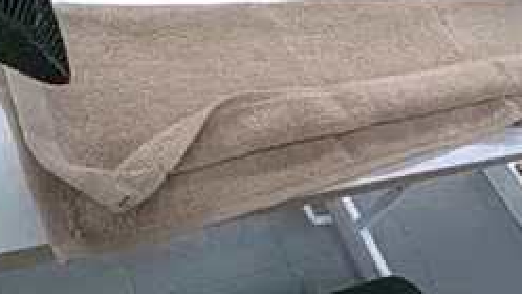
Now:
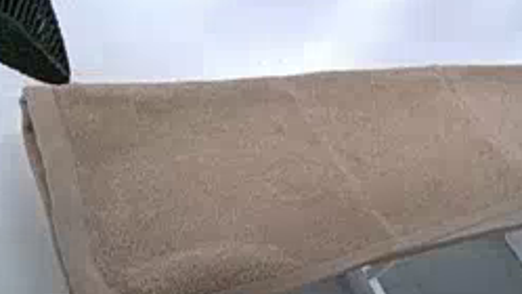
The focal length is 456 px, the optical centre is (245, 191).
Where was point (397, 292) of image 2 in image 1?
[385, 240]
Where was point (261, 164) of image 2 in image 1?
[238, 90]
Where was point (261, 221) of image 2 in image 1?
[237, 145]
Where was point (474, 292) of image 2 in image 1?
[463, 241]
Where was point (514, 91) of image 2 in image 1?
[507, 24]
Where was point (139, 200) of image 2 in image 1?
[110, 122]
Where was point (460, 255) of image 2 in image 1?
[450, 205]
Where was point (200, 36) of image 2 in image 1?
out of view
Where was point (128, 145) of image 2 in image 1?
[99, 67]
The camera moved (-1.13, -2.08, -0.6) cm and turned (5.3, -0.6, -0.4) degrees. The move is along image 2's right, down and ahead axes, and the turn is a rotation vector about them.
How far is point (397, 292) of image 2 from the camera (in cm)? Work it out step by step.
In image 1: (385, 240)
Lens distortion: small
With the camera's turn undone = (385, 240) rotated by (-5.3, 0.6, 0.4) degrees = (392, 284)
Shift in y = 284 − 292 = -8 px, too small to triangulate
Depth by eye ≈ 134.9 cm
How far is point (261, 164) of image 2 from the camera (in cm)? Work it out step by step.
In image 1: (238, 90)
Lens distortion: small
With the camera's turn undone = (238, 90) rotated by (-5.3, 0.6, 0.4) degrees = (243, 133)
Shift in y = 133 − 164 = -31 px
Pixels from centre = 133 − 191 = -58 px
Depth = (focal length × move down − pixels from centre × move ahead) ÷ shift = (456 × (-2.08) − (-58) × (-0.6)) ÷ (-31) = (-948.48 − 34.8) ÷ (-31) = -983.28 ÷ (-31) = 31.7 cm
